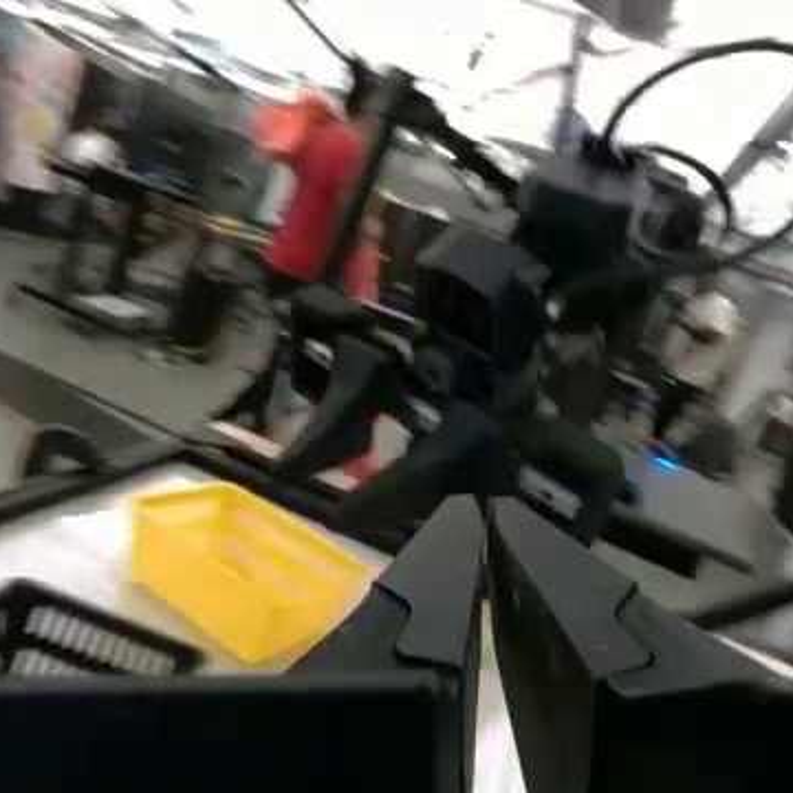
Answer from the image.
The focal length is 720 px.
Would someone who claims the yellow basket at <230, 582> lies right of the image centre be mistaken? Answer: yes
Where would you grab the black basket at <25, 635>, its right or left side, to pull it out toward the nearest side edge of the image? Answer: left
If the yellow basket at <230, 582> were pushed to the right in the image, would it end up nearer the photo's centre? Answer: yes
